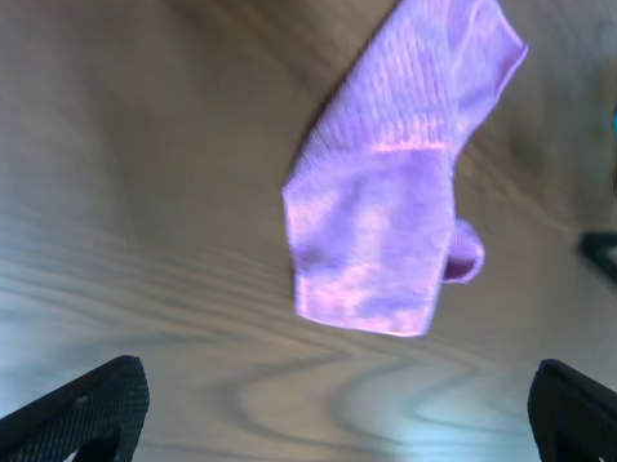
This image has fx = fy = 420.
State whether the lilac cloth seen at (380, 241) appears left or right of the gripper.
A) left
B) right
B) right
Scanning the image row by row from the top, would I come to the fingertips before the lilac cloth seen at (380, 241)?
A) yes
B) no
B) no
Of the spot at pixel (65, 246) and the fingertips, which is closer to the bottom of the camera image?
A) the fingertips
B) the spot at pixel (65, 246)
A) the fingertips
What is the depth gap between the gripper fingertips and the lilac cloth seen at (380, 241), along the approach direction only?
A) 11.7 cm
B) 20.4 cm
B) 20.4 cm
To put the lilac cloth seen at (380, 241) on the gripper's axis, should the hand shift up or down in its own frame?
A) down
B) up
A) down
